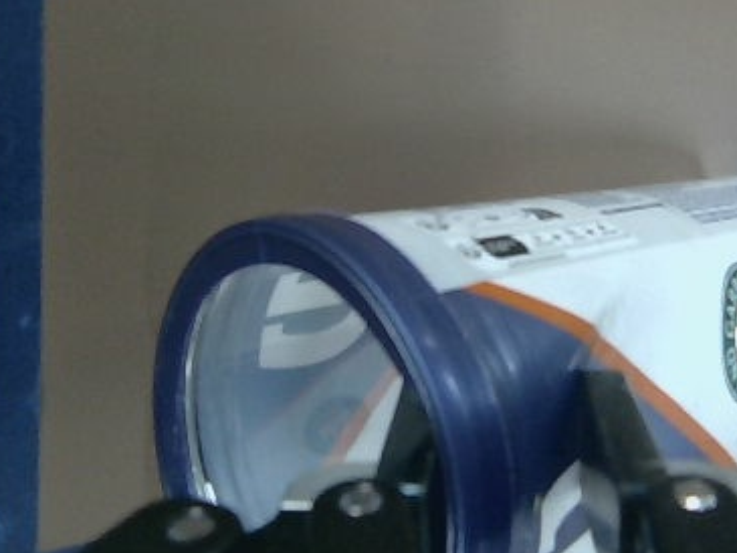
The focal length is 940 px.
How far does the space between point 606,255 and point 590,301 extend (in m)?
0.02

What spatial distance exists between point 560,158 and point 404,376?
0.15 meters

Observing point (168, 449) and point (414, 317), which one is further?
point (168, 449)

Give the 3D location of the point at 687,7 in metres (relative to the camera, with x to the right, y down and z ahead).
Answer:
(0.100, -0.085, 0.284)

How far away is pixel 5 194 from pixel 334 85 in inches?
3.05

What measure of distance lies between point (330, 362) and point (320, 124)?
0.205 ft

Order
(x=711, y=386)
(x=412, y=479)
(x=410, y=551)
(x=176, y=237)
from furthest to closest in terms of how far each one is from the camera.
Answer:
(x=176, y=237) → (x=711, y=386) → (x=412, y=479) → (x=410, y=551)

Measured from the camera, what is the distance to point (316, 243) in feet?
0.50

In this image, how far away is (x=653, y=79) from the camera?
28.4cm

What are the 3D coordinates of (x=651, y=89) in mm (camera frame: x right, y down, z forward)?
(88, -58, 284)

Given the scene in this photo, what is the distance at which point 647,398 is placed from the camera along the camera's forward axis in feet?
0.56

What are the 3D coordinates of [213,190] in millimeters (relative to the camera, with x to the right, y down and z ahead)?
(-35, -20, 215)

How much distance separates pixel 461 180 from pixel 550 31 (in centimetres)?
5.0

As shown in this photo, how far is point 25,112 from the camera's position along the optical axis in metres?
0.19

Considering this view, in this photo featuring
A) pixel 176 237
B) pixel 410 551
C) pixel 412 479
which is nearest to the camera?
pixel 410 551

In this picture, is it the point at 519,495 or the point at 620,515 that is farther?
the point at 519,495

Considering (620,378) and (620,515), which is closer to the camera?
(620,515)

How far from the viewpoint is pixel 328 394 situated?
7.60 inches

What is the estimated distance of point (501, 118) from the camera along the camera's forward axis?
0.25 meters

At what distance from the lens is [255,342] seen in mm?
189

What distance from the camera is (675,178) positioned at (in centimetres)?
30.1

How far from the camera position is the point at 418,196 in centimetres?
24.6

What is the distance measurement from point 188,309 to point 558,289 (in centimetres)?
7.0
